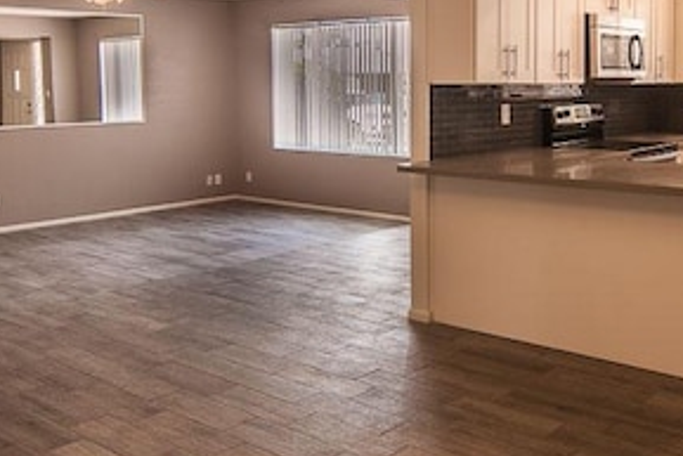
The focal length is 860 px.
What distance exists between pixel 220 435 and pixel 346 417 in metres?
0.51

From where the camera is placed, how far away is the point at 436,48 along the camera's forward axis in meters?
4.77

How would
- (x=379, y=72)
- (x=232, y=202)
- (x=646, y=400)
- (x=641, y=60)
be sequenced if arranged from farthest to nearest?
(x=232, y=202) > (x=379, y=72) > (x=641, y=60) > (x=646, y=400)

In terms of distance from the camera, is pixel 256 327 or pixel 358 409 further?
pixel 256 327

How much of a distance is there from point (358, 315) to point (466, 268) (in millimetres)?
778

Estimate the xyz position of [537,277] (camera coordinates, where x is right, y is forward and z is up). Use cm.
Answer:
(103, 448, -26)

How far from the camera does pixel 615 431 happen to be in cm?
344

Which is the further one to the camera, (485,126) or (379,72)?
(379,72)

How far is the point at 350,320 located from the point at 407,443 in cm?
170

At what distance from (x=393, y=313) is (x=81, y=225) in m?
4.43

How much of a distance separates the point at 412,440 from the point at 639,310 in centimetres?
136

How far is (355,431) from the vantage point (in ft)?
11.8

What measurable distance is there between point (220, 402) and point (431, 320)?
149 cm

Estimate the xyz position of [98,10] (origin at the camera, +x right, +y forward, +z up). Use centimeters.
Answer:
(-243, 874, 220)

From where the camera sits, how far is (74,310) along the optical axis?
558 cm

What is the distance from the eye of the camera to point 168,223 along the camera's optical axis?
8.67m

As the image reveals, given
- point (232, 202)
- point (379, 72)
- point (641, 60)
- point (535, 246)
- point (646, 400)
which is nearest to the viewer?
point (646, 400)

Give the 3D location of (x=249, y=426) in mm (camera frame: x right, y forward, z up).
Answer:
(-363, 3715, -799)

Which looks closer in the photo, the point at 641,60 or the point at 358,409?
the point at 358,409

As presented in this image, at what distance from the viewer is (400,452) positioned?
3392mm

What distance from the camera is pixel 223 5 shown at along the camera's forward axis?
32.5 feet

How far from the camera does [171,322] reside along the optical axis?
5233 mm

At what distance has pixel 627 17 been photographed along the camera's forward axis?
572 cm
